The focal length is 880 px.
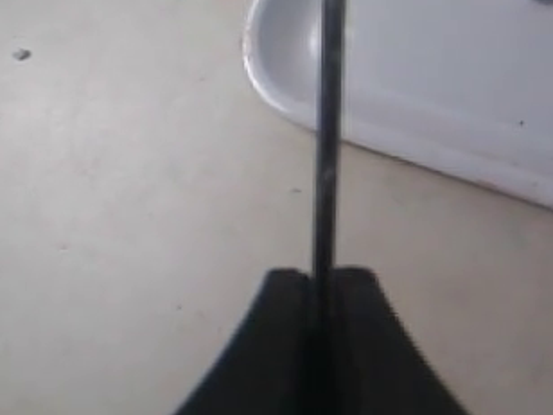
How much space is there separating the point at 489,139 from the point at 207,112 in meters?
0.094

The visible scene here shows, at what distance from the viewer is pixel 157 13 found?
12.02 inches

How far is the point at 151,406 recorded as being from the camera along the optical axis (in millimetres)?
277

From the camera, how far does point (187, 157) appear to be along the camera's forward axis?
0.289 m

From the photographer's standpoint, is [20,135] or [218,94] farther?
[20,135]

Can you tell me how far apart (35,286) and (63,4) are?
102 millimetres

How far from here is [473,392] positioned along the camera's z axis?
0.237 meters

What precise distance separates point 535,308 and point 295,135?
8.8 centimetres

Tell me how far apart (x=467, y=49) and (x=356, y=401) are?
7.29 inches

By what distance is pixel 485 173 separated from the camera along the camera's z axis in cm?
24.0

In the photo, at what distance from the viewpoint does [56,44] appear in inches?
12.67

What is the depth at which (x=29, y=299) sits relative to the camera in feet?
0.997

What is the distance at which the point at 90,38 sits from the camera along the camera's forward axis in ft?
1.035

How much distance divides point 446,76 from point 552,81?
31 mm

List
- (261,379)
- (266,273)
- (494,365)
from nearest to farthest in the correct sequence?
(261,379), (494,365), (266,273)

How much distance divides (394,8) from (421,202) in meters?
0.062

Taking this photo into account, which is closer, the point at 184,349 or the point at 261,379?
the point at 261,379

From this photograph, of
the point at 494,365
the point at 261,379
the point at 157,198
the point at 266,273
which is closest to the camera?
the point at 261,379

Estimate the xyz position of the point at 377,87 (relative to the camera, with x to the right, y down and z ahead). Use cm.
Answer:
(3.1, -3.6, 26.4)

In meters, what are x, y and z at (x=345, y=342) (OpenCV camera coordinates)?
(0.007, 0.014, 0.097)

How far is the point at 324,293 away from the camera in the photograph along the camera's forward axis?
0.109 metres

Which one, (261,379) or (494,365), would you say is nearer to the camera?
(261,379)

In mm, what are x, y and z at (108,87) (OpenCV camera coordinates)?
(-58, -42, 308)
